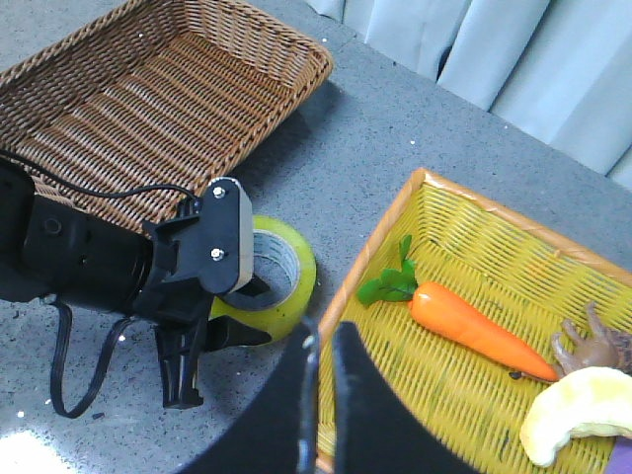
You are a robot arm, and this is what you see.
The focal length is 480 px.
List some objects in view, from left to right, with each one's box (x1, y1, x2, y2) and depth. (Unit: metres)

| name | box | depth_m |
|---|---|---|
| brown wicker basket | [0, 0, 333, 230] | 0.564 |
| orange toy carrot | [357, 236, 559, 381] | 0.427 |
| yellow toy banana | [520, 366, 632, 467] | 0.387 |
| brown toy octopus | [551, 301, 632, 378] | 0.430 |

